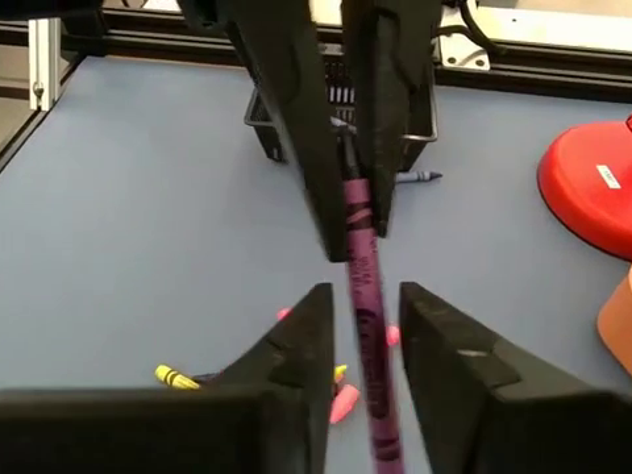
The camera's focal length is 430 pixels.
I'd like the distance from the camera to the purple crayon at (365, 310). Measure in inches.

about 4.0 inches

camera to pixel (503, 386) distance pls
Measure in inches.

about 2.3 inches

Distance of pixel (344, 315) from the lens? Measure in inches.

about 11.9 inches

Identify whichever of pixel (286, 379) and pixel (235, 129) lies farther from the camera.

pixel (235, 129)

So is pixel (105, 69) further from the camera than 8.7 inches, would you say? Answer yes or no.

yes

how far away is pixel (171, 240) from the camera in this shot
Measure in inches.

about 13.4 inches

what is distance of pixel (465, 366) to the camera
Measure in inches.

about 2.6 inches

